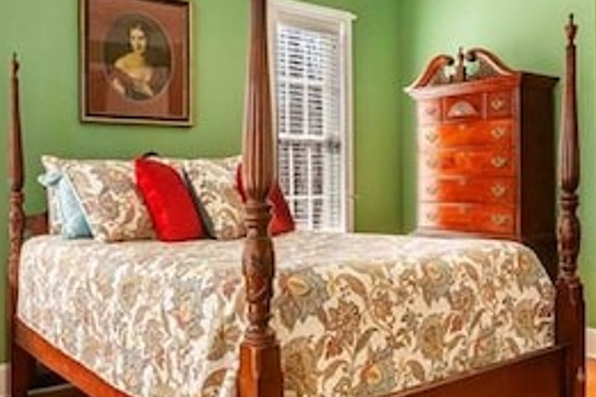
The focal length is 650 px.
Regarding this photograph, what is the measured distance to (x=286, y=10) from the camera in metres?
4.48

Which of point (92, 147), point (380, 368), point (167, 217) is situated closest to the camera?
point (380, 368)

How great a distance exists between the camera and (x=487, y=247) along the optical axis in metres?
2.35

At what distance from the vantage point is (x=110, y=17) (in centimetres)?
357

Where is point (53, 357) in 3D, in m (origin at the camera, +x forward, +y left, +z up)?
(2.80, 1.05, -0.68)

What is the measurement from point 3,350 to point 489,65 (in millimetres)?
3307

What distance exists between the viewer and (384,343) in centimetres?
190

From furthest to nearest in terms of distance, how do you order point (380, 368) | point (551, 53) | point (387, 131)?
1. point (387, 131)
2. point (551, 53)
3. point (380, 368)

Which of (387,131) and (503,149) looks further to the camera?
(387,131)

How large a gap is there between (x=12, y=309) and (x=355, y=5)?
3.20 metres

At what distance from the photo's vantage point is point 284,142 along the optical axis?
461 centimetres

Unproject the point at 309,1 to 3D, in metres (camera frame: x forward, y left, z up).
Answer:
(4.61, -0.08, 1.41)

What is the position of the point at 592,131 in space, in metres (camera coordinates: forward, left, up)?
(4.14, -1.84, 0.43)

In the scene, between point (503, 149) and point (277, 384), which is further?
point (503, 149)

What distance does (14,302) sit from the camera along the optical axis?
10.6 ft

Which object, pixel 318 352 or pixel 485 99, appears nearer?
pixel 318 352

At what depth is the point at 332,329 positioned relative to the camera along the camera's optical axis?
1780 millimetres

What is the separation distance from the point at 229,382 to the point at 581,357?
4.97 ft

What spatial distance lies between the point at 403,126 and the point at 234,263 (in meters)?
3.50

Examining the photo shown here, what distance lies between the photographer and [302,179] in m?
4.72

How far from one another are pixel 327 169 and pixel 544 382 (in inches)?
105

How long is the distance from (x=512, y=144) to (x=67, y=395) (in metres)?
2.88

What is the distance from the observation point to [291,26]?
459 centimetres
